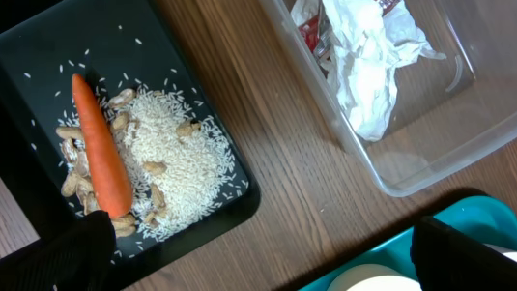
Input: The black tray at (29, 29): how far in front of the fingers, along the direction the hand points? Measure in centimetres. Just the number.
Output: 22.6
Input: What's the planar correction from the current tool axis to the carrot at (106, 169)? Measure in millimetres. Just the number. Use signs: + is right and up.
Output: -140, -92
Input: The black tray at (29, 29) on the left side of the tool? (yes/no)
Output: yes
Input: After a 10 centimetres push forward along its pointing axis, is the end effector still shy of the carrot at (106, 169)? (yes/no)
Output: yes
